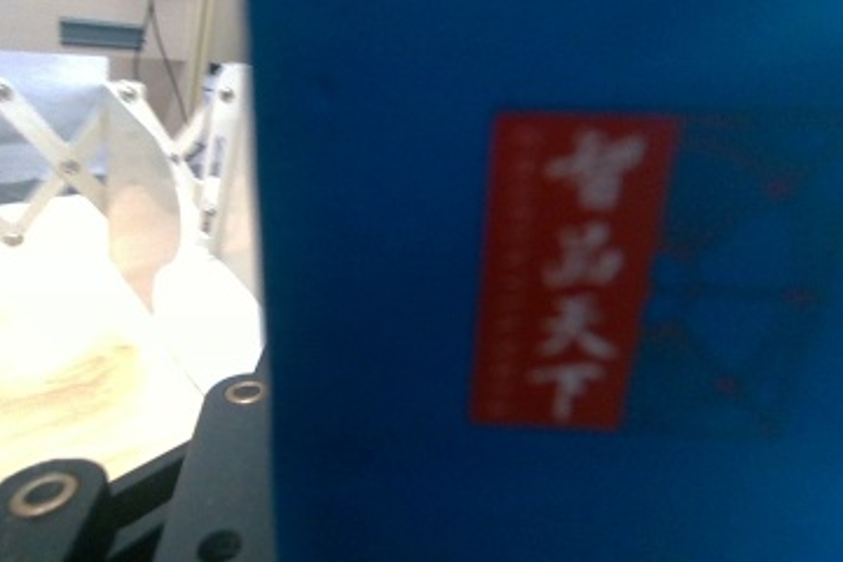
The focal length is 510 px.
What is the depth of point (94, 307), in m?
0.364
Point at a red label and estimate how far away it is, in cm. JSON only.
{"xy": [584, 251], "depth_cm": 4.3}
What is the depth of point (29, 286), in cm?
35.9
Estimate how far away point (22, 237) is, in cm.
32.6
